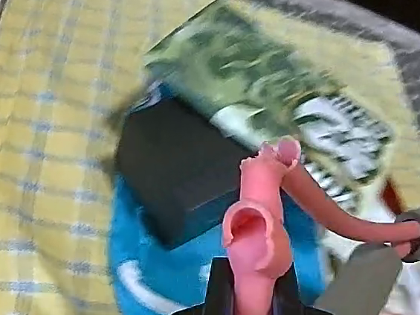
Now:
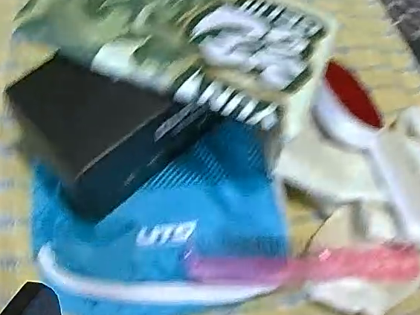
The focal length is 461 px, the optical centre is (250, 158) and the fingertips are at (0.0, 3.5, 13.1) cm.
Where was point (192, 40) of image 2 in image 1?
[294, 120]
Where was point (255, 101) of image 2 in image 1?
[341, 186]
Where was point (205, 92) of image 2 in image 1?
[305, 169]
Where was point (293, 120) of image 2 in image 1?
[364, 207]
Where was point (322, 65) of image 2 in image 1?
[389, 167]
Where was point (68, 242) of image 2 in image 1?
[151, 263]
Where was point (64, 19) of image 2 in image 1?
[193, 69]
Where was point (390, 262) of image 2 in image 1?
out of view
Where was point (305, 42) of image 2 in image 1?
[377, 144]
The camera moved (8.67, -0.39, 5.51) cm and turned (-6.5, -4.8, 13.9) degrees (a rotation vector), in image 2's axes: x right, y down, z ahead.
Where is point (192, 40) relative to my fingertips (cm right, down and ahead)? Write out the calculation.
Same point in image 1: (294, 120)
Lens distortion: small
Corrected for the turn = (294, 120) rotated by (6.5, 4.8, -13.9) degrees = (317, 52)
Parallax in x = 317 - 192 = 125 px
Pixels from centre = 317 - 250 = 67 px
Depth = (focal length * move right - pixels from centre * move ahead) / parallax = (461 * 8.67 - 67 * 5.51) / 125 = (3996.87 - 369.17) / 125 = 3627.7 / 125 = 29.0 cm
Right of the camera: about -3.8 cm
Down from the camera: about -7.6 cm
Offset = (right, down, depth) - fingertips = (-3.8, -7.6, 29.0) - (0.0, 3.5, 13.1) = (-3.8, -11.1, 15.9) cm
Between the fingers? no
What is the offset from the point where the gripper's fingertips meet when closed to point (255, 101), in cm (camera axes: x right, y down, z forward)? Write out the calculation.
Same point in image 1: (341, 186)
Lens distortion: small
Corrected for the turn = (341, 186) rotated by (6.5, 4.8, -13.9) degrees = (380, 106)
Parallax in x = 380 - 255 = 125 px
Pixels from centre = 380 - 250 = 130 px
Depth = (focal length * move right - pixels from centre * move ahead) / parallax = (461 * 8.67 - 130 * 5.51) / 125 = (3996.87 - 716.3) / 125 = 3280.57 / 125 = 26.2 cm
Right of the camera = (x - centre x) * depth / focal length = (255 - 250) * 26.2 / 461 = 0.3 cm
Down from the camera = (y - centre y) * depth / focal length = (101 - 158) * 26.2 / 461 = -3.2 cm
Offset = (right, down, depth) - fingertips = (0.3, -3.2, 26.2) - (0.0, 3.5, 13.1) = (0.3, -6.7, 13.1) cm
Between the fingers? no
